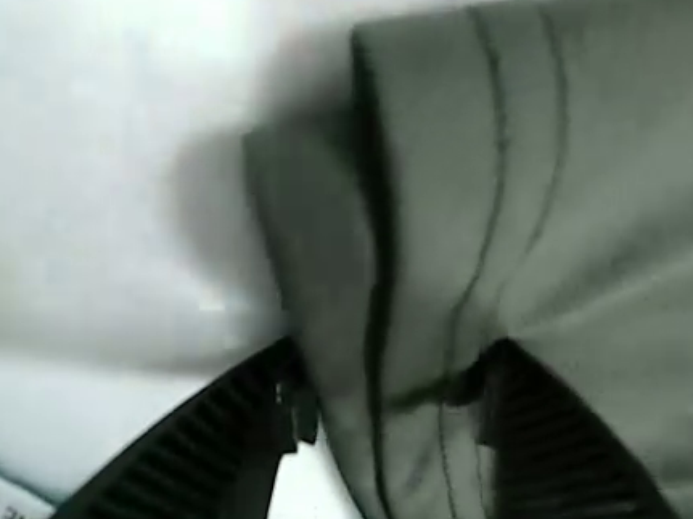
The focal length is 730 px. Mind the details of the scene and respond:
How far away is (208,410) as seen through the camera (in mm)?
107

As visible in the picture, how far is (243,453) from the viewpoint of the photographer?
10.1cm

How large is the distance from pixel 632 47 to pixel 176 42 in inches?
2.43

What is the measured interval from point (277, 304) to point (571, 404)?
5.2 cm

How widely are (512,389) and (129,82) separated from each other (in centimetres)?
7.0

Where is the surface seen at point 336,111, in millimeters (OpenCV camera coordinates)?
(-1, -21, 104)

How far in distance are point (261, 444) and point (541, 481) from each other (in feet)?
0.127

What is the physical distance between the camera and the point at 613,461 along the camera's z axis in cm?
9.5

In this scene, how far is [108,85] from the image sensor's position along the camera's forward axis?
95mm

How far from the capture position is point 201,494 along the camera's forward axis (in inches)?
3.65

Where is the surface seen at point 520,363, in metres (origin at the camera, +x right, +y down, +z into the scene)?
(0.027, 0.017, 0.116)

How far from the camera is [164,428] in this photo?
0.331ft

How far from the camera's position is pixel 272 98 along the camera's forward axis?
0.101m

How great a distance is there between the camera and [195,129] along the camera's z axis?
0.335ft

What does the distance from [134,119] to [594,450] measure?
7.6 cm

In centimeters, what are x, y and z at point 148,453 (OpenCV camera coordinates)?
(-2.6, 2.6, 9.7)

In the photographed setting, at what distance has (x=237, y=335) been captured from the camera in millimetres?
135
